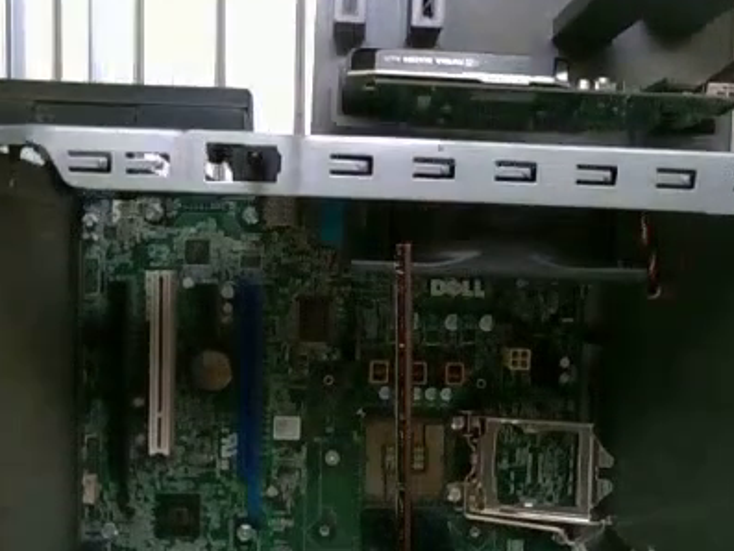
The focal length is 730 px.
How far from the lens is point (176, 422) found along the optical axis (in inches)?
13.72

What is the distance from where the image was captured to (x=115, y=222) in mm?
344

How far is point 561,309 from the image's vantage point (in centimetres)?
35.9

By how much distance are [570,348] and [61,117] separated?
25.3 centimetres

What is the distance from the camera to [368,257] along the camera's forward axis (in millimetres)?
216

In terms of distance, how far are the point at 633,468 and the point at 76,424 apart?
25.8 centimetres

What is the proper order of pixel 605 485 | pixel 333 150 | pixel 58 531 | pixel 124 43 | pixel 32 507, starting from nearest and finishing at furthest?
pixel 333 150 < pixel 32 507 < pixel 58 531 < pixel 605 485 < pixel 124 43

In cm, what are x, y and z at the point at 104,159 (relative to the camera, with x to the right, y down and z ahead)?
(-6.8, -3.0, 19.0)

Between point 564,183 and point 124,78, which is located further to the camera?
point 124,78

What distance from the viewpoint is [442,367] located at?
0.355m

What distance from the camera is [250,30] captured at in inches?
14.23

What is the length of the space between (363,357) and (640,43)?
20.7 centimetres

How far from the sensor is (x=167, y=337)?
1.095 ft

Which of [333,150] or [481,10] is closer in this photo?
[333,150]

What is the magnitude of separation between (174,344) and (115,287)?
39mm

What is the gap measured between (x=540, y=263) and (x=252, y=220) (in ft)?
0.559

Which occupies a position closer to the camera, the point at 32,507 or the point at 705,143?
the point at 32,507

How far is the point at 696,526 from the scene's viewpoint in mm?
262

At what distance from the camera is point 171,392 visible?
1.100 feet

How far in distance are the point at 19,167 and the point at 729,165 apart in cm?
20.0

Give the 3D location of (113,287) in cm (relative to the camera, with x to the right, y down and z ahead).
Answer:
(-12.0, 0.6, 34.3)

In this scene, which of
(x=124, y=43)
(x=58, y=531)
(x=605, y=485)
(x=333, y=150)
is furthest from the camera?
(x=124, y=43)

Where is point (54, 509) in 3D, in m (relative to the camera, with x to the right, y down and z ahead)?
(-0.133, 0.100, 0.303)
